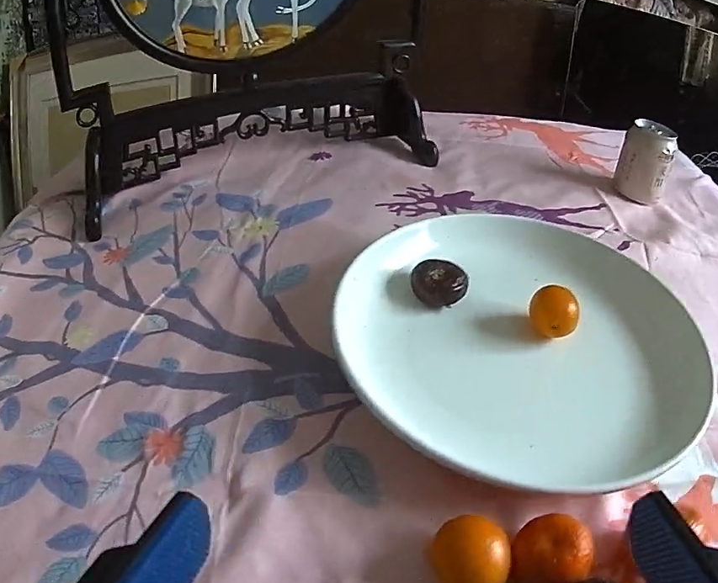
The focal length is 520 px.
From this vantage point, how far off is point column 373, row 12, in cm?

111.0

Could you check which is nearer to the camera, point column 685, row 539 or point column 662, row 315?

point column 685, row 539

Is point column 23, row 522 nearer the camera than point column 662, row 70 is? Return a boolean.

true

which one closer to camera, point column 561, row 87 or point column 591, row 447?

point column 591, row 447

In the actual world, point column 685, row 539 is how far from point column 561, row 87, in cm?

128.5

